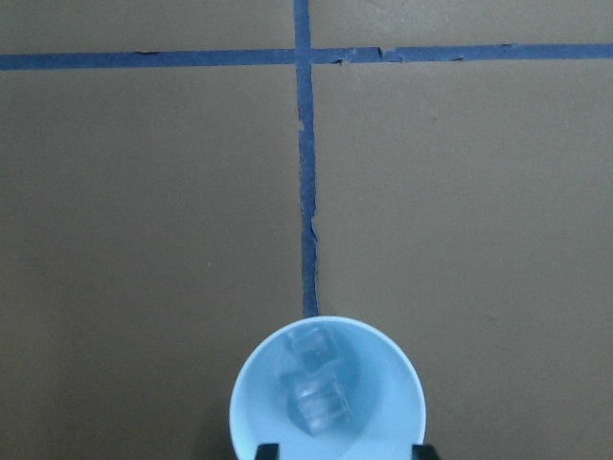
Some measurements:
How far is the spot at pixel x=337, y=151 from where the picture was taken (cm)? Around 26.8 cm.
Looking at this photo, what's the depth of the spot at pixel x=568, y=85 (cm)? Its depth is about 27.7 cm.
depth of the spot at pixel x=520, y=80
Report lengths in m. 0.276 m from the camera.
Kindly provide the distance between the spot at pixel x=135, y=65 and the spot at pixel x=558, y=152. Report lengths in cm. About 26.4 cm, straight-line.
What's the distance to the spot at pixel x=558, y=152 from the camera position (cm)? It's 27.3 cm away.
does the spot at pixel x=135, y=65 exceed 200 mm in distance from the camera yes
